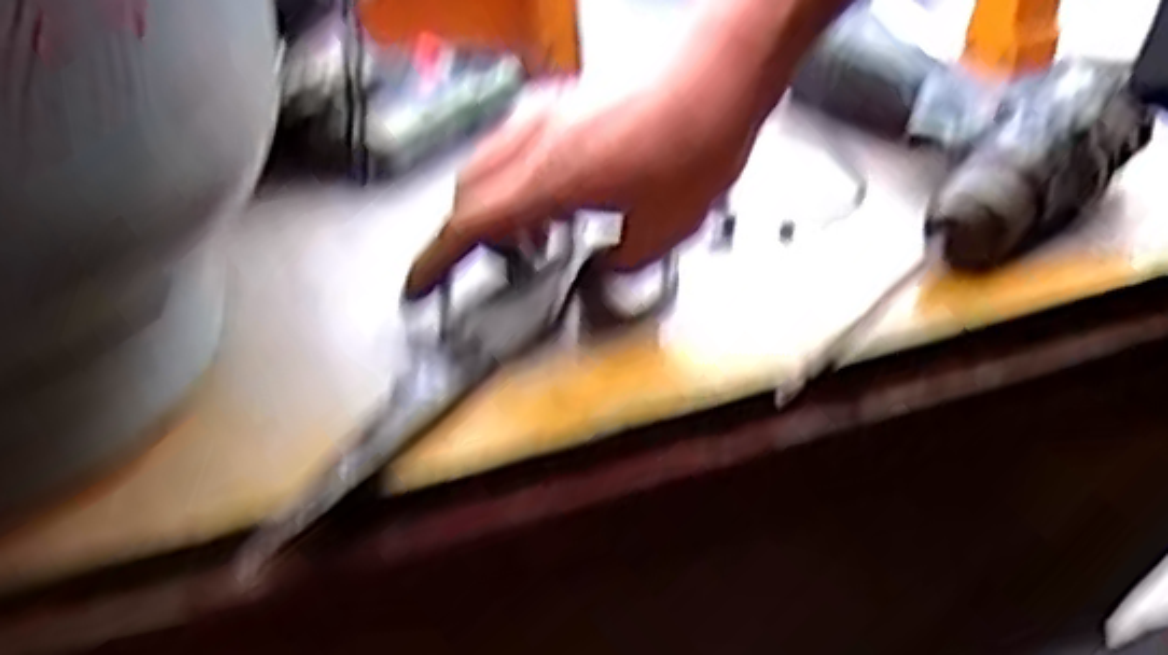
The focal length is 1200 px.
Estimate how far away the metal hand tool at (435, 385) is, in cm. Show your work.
Opposite edges: (234, 557), (617, 235)
True size across the view ≈ 18.7 cm
Size in the image = √((617 − 234)² + (557 − 235)²) = 500 px
Depth = focal length × true size ÷ size in the image = 1200 × 18.7 ÷ 500 = 44.9 cm
